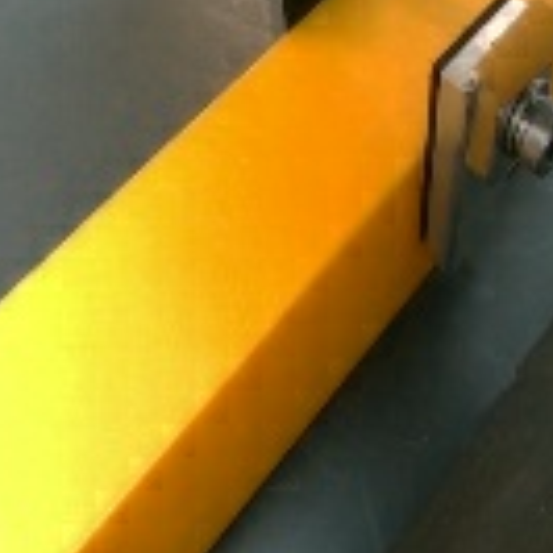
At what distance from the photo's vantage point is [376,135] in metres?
0.12

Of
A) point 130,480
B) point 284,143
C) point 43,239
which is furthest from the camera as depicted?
point 43,239

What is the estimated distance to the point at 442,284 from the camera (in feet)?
0.50

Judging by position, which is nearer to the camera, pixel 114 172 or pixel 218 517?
pixel 218 517

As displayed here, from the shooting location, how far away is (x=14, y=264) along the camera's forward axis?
0.16 meters

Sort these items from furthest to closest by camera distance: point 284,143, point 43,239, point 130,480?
point 43,239 → point 284,143 → point 130,480

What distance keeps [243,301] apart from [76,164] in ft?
0.29

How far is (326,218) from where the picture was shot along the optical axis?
0.359 feet

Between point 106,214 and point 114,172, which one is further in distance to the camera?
point 114,172

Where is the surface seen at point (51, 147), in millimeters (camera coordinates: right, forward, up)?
(-58, 178, 25)

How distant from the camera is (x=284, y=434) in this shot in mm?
123

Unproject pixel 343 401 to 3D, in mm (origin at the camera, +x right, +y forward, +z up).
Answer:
(15, 142, -21)

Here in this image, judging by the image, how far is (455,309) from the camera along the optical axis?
149 millimetres

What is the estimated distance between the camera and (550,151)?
0.330 ft

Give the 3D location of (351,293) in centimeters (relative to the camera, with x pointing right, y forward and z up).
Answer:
(1.3, 11.5, -0.2)

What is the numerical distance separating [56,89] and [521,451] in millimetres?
142

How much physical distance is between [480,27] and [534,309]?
0.06 m

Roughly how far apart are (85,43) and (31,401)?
0.11 m

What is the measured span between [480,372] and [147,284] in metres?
0.08

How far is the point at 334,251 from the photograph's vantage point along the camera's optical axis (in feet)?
0.35

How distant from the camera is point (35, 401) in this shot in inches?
3.98

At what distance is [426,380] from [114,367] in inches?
2.79
